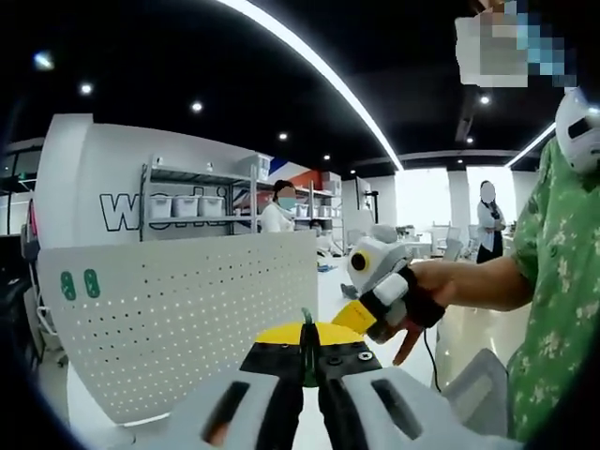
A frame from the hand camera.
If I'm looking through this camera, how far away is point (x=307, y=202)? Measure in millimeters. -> around 4310 mm
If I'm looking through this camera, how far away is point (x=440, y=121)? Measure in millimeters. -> around 2642 mm
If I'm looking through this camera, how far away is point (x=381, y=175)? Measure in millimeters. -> around 5668 mm
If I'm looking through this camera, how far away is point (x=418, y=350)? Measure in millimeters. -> around 445 mm
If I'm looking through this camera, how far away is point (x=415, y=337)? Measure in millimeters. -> around 187 mm
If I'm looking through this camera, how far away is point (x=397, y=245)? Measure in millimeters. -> around 223 mm
